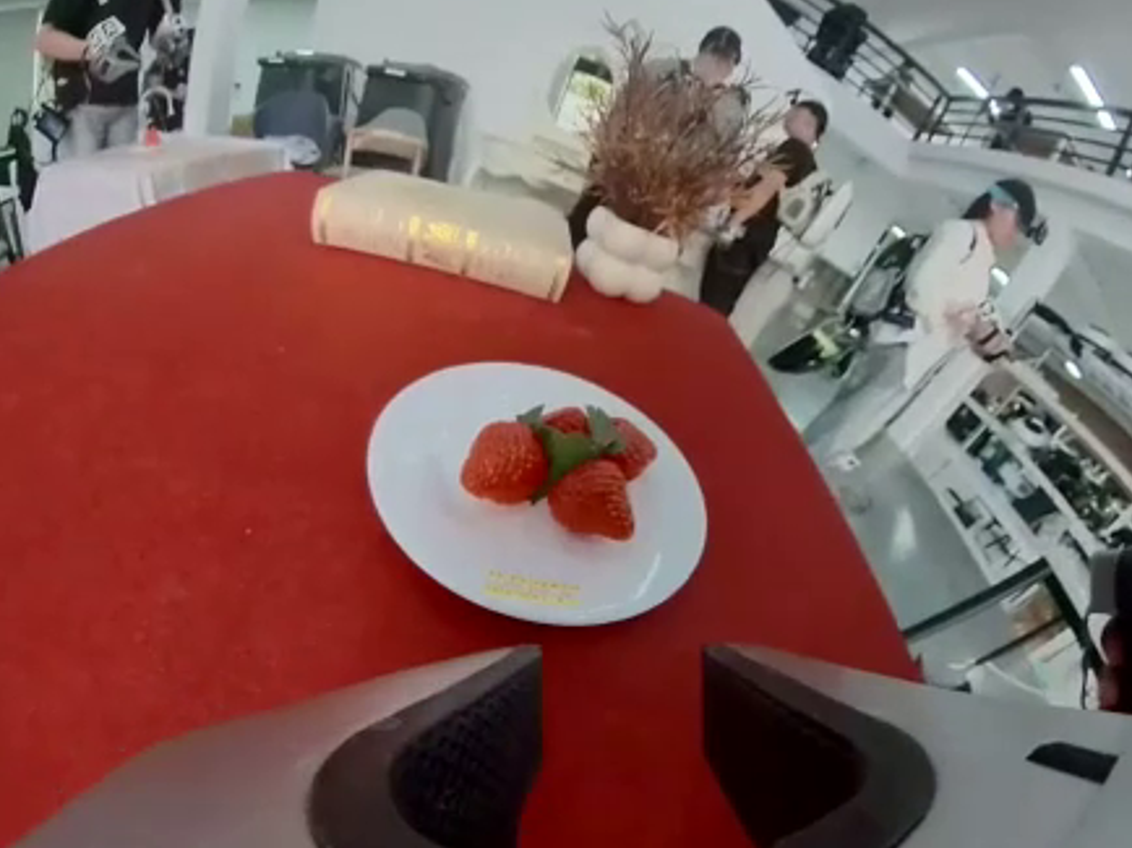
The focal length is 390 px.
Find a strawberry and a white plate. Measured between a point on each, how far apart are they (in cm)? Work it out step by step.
Strawberry: at (590, 499), depth ≈ 14.0 cm
White plate: at (504, 559), depth ≈ 13.2 cm
Difference across the image ≈ 3.6 cm
Depth difference = 14.0 − 13.2 = 0.8 cm
Distance = √(difference across the image² + depth difference²) = √(3.6² + 0.8²) = 3.7 cm
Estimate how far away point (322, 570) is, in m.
0.110
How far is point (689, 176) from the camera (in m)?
0.324
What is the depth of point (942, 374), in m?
2.726
